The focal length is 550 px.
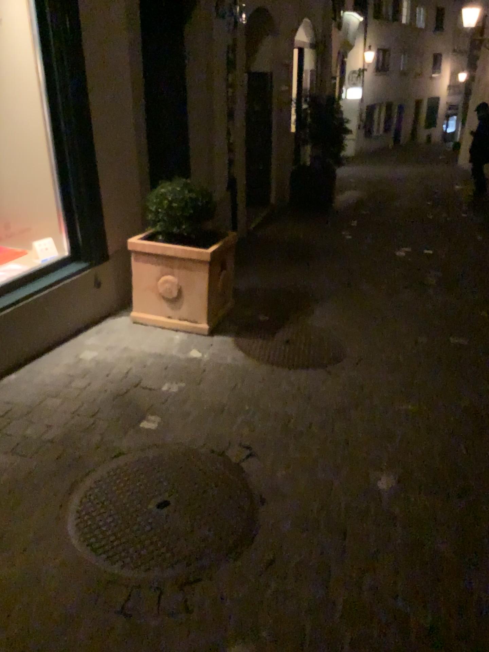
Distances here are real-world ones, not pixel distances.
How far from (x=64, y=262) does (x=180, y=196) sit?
2.81 feet

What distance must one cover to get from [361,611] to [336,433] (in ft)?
3.13

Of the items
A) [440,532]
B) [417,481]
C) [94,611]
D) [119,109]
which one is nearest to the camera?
[94,611]

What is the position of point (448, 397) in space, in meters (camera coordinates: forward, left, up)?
(2.83, -1.06, -0.41)

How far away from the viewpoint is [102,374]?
115 inches

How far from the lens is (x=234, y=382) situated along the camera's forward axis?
2916 mm

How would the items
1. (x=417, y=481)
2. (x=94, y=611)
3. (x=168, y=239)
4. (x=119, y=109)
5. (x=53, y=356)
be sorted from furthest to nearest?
(x=119, y=109) → (x=168, y=239) → (x=53, y=356) → (x=417, y=481) → (x=94, y=611)

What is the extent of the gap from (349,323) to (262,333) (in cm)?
65

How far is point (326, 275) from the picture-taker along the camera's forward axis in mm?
4812

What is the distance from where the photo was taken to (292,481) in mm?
2172

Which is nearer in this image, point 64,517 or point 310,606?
point 310,606

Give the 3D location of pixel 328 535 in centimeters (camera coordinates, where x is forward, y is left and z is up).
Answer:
(190, -30, -75)

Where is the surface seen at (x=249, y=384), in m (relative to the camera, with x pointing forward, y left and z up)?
(2.90, -0.03, -0.35)

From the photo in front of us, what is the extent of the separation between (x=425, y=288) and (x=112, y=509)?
340cm

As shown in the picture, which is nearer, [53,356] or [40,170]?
[53,356]

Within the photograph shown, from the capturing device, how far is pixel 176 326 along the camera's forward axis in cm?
348

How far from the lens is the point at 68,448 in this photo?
7.62 ft

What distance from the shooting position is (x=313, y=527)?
6.35ft

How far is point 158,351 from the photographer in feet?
10.5

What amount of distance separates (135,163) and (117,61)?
693 mm

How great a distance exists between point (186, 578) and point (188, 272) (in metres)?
2.01

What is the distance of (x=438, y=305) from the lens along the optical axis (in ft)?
13.7

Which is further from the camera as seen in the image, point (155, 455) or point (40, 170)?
point (40, 170)
